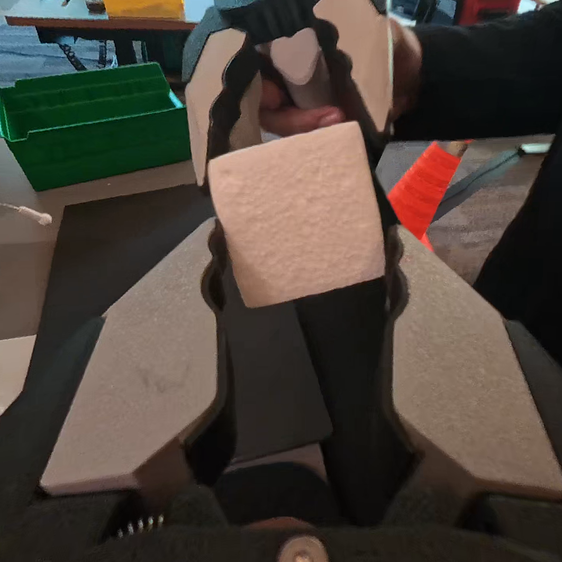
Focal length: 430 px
For this image, is the point at (126, 338) less than 60 mm away from the camera?
Options: No | Yes
No

Am I right that the point at (21, 469) is closer to the camera than the point at (329, 452), or not?
Options: Yes | No
Yes

Tell me the distance from the viewpoint to the point at (450, 333).
Options: 135 mm | 87 mm | 210 mm
87 mm

How much larger is the depth of the point at (515, 191) than that of the point at (19, 131)?
Options: 683 mm | 336 mm | 1387 mm | 2817 mm
1387 mm

How far does the camera sit from the point at (527, 469)?
Options: 62 mm | 39 mm
62 mm

